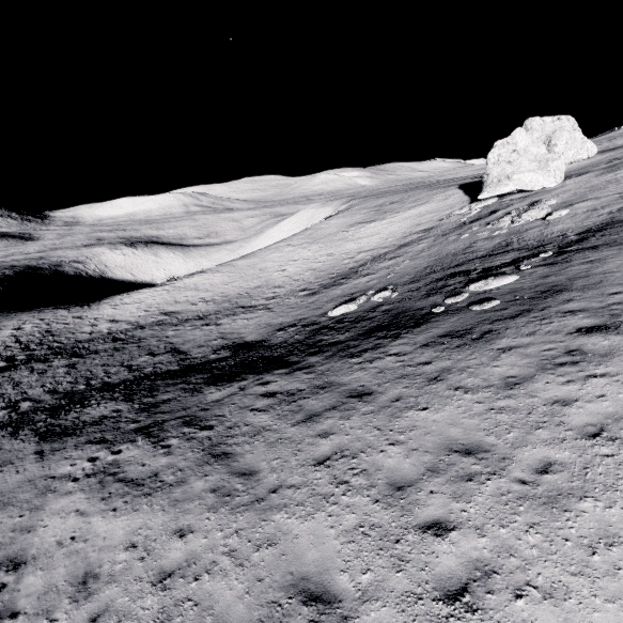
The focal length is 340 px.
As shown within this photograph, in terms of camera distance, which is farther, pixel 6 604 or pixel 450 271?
pixel 450 271

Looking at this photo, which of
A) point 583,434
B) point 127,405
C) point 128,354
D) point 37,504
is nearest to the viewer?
point 583,434

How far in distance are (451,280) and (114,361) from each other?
24.4 metres

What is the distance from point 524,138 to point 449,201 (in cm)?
1115

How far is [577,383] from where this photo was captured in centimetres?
797

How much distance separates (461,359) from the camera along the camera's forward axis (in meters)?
10.7

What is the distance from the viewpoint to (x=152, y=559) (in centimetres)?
783

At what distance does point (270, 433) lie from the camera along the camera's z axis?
1091 centimetres

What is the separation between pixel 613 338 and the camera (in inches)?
350

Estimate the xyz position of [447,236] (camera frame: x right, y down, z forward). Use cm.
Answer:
(1210, -663, 3020)

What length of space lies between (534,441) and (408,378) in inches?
164

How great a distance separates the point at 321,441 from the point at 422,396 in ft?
10.4

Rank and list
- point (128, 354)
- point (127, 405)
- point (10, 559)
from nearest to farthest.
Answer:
point (10, 559), point (127, 405), point (128, 354)

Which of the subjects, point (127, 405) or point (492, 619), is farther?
point (127, 405)

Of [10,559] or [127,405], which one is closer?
[10,559]

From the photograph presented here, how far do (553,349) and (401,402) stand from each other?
445cm

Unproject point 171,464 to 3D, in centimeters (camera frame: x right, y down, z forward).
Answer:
(-456, 500, 1122)

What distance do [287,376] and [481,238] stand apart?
18798 mm

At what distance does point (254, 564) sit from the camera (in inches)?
269

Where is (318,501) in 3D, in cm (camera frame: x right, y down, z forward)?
(18, 431, 768)

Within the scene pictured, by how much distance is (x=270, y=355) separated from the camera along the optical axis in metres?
18.5

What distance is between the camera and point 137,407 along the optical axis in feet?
55.2

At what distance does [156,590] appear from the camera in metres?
7.07
